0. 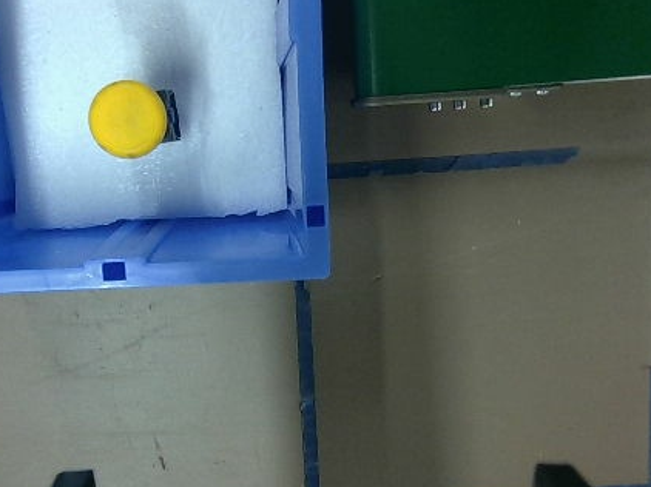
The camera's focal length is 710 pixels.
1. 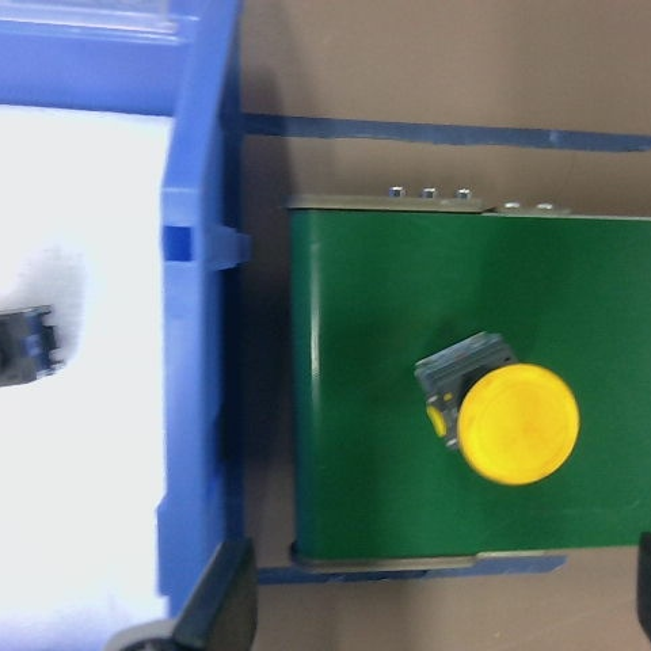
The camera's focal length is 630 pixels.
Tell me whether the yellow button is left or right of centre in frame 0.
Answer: Left.
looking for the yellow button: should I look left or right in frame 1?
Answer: Right.
